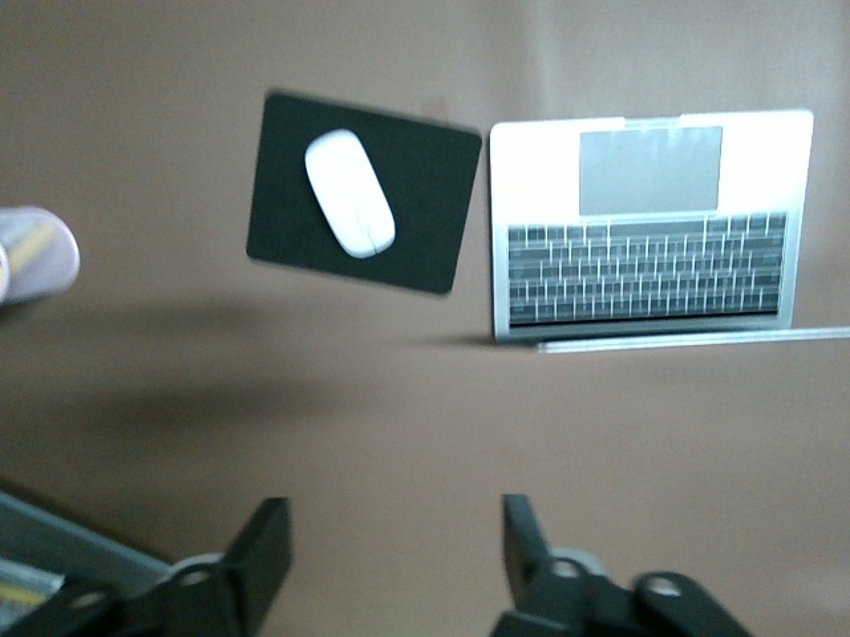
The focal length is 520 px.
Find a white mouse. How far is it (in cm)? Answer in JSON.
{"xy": [343, 179], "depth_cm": 46.7}
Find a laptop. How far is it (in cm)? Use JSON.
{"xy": [635, 226], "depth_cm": 49.3}
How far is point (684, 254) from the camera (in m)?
0.499
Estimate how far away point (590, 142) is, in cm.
47.7
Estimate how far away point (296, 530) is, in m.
0.570
